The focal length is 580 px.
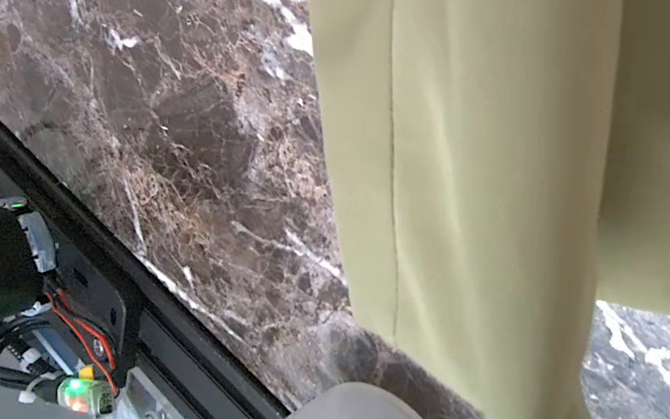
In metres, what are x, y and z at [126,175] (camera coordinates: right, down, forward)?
(-0.106, -0.020, 0.370)

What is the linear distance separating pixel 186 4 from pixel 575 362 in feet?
0.84

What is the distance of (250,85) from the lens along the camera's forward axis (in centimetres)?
27.7

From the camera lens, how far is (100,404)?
0.39m

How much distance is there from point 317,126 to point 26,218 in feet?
0.82

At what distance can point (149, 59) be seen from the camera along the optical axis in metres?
0.33

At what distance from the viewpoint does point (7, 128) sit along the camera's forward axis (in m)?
0.47

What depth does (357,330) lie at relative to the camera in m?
0.26

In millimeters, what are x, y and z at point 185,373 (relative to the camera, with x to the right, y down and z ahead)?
(-74, 82, 369)

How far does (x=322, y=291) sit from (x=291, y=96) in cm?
8.1

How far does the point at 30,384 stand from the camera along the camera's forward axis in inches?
17.97

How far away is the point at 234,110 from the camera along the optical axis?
28.9cm

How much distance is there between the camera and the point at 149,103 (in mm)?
338

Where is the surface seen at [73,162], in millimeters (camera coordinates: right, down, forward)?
(-145, -29, 411)

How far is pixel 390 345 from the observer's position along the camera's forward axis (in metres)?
0.25

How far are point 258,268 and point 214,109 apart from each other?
73 millimetres
